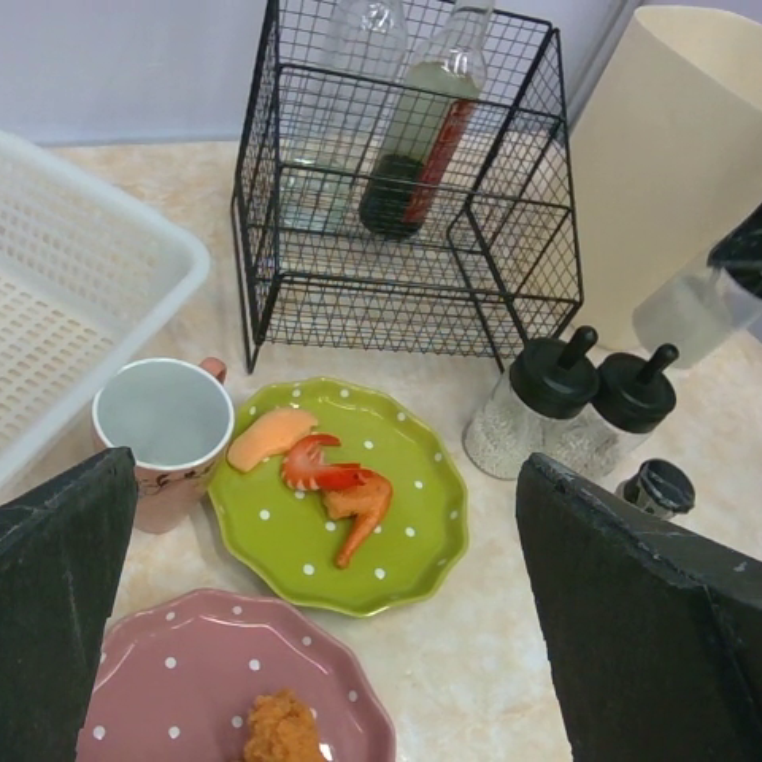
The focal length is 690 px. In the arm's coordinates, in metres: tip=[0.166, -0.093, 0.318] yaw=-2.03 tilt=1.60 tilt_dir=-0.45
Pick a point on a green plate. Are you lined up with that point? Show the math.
Green plate: pixel (281, 538)
Spot straight below the gripper: below the image
Gap right in the image ≈ 0.044 m
Gap up in the image ≈ 0.149 m
Image right, in the arm's axes = (cos(yaw), sin(yaw)) = (cos(-2.03), sin(-2.03)) = (-0.443, -0.896)
Image up, in the arm's axes = (-sin(yaw), cos(yaw)) = (0.896, -0.443)
Move = gap right × image right + gap up × image up = 0.044 × (-0.443, -0.896) + 0.149 × (0.896, -0.443) = (0.114, -0.105) m
New position = tip + move = (0.166, -0.093) + (0.114, -0.105) = (0.280, -0.198) m
Length of the move = √(0.114² + (-0.105)²) = 0.155 m
Lined up (within 0.02 m)? 0.155 ≥ 0.02, so no
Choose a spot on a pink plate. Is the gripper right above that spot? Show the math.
Pink plate: pixel (207, 651)
Spot straight below the gripper: below the image
Gap right in the image ≈ 0.002 m
Gap up in the image ≈ 0.068 m
Image right, in the arm's axes = (cos(yaw), sin(yaw)) = (cos(-2.03), sin(-2.03)) = (-0.443, -0.896)
Image up, in the arm's axes = (-sin(yaw), cos(yaw)) = (0.896, -0.443)
Move = gap right × image right + gap up × image up = 0.002 × (-0.443, -0.896) + 0.068 × (0.896, -0.443) = (0.060, -0.032) m
New position = tip + move = (0.166, -0.093) + (0.060, -0.032) = (0.226, -0.125) m
Length of the move = √(0.060² + (-0.032)²) = 0.068 m
Lined up (within 0.02 m)? 0.068 ≥ 0.02, so no
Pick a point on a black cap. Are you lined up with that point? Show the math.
Black cap: pixel (553, 377)
Spot straight below the gripper: below the image
Gap right in the image ≈ 0.219 m
Gap up in the image ≈ 0.247 m
Image right, in the arm's axes = (cos(yaw), sin(yaw)) = (cos(-2.03), sin(-2.03)) = (-0.443, -0.896)
Image up, in the arm's axes = (-sin(yaw), cos(yaw)) = (0.896, -0.443)
Move = gap right × image right + gap up × image up = 0.219 × (-0.443, -0.896) + 0.247 × (0.896, -0.443) = (0.124, -0.306) m
New position = tip + move = (0.166, -0.093) + (0.124, -0.306) = (0.290, -0.399) m
Length of the move = √(0.124² + (-0.306)²) = 0.330 m
Lined up (within 0.02 m)? 0.330 ≥ 0.02, so no
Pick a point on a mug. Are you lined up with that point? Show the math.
Mug: pixel (165, 404)
Spot straight below the gripper: below the image
Gap right in the image ≈ -0.046 m
Gap up in the image ≈ 0.199 m
Image right, in the arm's axes = (cos(yaw), sin(yaw)) = (cos(-2.03), sin(-2.03)) = (-0.443, -0.896)
Image up, in the arm's axes = (-sin(yaw), cos(yaw)) = (0.896, -0.443)
Move = gap right × image right + gap up × image up = -0.046 × (-0.443, -0.896) + 0.199 × (0.896, -0.443) = (0.199, -0.047) m
New position = tip + move = (0.166, -0.093) + (0.199, -0.047) = (0.365, -0.140) m
Length of the move = √(0.199² + (-0.047)²) = 0.204 m
Lined up (within 0.02 m)? 0.204 ≥ 0.02, so no
